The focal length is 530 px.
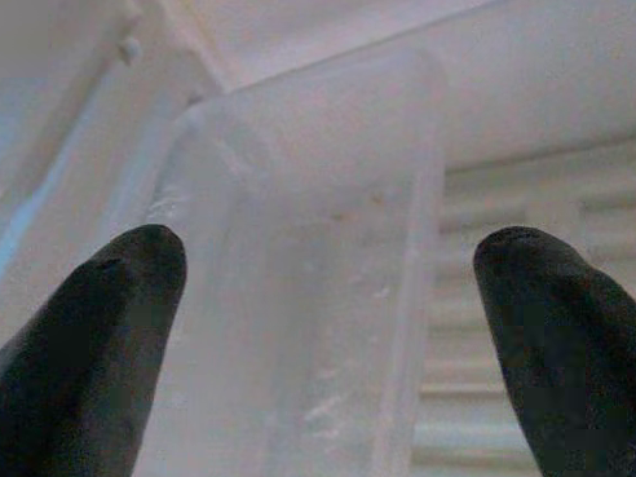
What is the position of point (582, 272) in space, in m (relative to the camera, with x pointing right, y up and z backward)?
(0.038, -0.005, -0.078)

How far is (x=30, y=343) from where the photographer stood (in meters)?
0.063

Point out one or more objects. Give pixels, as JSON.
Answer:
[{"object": "clear plastic tray", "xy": [309, 301]}]

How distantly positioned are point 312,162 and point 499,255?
10.20 inches

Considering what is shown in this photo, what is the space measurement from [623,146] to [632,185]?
2.3 cm

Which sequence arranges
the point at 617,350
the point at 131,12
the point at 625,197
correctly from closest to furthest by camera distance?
the point at 617,350 < the point at 131,12 < the point at 625,197

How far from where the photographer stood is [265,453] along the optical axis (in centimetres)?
30.4

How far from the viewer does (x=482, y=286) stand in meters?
0.096

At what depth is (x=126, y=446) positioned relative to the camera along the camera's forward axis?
0.074m

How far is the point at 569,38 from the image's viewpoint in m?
0.252

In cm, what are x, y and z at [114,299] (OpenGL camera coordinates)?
(-2.8, -0.8, -7.1)

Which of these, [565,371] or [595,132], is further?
[595,132]

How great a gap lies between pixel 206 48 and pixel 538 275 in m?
0.256

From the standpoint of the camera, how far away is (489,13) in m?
0.247

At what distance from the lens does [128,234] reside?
0.090 meters

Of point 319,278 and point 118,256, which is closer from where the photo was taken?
point 118,256

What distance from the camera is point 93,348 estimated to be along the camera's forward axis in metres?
0.064

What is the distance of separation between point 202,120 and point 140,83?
0.148ft
